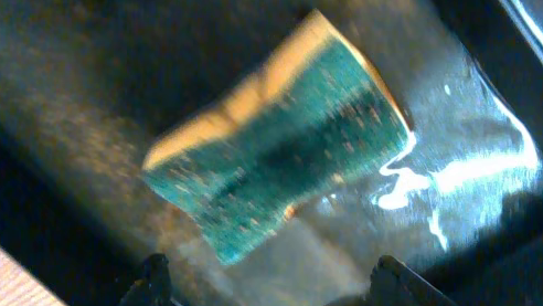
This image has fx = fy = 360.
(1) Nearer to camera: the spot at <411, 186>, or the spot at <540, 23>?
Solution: The spot at <540, 23> is nearer the lens.
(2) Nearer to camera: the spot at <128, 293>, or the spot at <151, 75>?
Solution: The spot at <128, 293> is nearer the lens.
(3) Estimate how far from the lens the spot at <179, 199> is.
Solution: The depth is 0.14 m.
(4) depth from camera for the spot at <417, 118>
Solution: Its depth is about 0.14 m.
